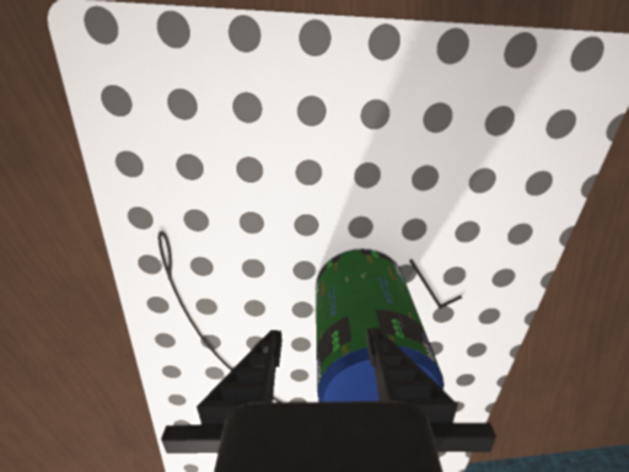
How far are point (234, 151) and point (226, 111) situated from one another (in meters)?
0.027

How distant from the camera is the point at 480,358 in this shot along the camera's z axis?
13.54 inches

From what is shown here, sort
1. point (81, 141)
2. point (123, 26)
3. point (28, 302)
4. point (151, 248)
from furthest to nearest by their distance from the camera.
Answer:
1. point (28, 302)
2. point (151, 248)
3. point (81, 141)
4. point (123, 26)

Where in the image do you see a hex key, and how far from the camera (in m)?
(429, 289), 0.300 m

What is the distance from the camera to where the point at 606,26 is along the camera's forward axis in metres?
0.212

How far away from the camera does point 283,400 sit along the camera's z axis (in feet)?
1.216

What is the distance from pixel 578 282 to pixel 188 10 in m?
0.355

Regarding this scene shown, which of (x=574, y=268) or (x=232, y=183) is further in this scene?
(x=574, y=268)

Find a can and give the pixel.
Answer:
[356, 306]

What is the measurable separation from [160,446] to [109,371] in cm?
12.6

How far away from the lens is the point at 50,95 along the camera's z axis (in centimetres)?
22.7

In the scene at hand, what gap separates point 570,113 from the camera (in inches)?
9.26

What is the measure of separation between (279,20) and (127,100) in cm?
10.9

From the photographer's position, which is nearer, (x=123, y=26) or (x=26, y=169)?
(x=123, y=26)

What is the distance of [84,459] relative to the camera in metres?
0.419

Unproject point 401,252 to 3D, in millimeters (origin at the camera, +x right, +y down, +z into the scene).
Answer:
(70, 13, 286)

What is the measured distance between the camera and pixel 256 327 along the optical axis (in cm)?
32.2

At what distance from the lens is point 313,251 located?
0.284m

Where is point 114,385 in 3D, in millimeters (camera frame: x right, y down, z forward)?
(-201, 150, 358)
